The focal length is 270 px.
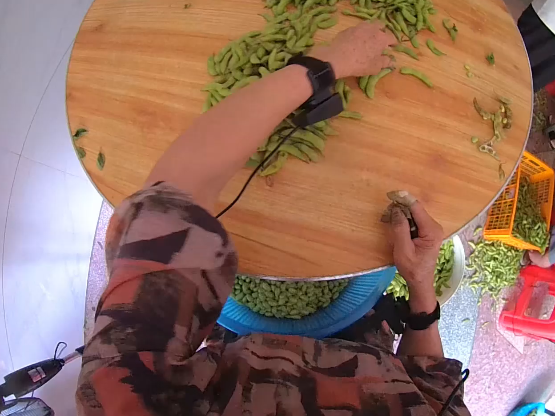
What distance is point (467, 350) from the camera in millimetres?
1029

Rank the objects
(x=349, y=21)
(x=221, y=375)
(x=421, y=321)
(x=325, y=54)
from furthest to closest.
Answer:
(x=349, y=21) → (x=421, y=321) → (x=325, y=54) → (x=221, y=375)

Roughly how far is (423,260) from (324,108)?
0.756ft

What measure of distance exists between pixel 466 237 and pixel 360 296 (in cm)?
99.5

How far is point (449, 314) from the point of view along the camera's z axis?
1.06 m

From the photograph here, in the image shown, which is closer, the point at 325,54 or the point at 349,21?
the point at 325,54

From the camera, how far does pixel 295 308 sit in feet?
1.54

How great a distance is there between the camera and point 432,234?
0.971 ft

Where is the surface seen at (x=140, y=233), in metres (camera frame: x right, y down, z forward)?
(-0.108, 0.023, 0.195)

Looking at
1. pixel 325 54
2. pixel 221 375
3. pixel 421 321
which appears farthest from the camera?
pixel 421 321

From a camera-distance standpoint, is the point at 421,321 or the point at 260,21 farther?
the point at 260,21

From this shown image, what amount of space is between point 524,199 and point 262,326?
4.673 ft

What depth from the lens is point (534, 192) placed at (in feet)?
3.32

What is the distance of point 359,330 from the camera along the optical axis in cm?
45.7

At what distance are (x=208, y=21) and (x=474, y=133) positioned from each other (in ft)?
1.76

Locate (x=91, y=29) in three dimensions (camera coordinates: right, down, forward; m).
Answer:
(-0.483, -0.403, 0.442)

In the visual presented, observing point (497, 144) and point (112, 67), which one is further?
point (112, 67)

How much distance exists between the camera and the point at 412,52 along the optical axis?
38.8 centimetres

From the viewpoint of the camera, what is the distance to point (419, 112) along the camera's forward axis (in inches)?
15.01

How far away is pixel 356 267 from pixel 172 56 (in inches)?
18.68

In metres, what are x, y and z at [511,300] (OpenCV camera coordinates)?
(1.254, 0.577, 1.037)

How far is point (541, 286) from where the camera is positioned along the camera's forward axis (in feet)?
3.45

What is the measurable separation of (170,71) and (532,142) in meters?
1.86
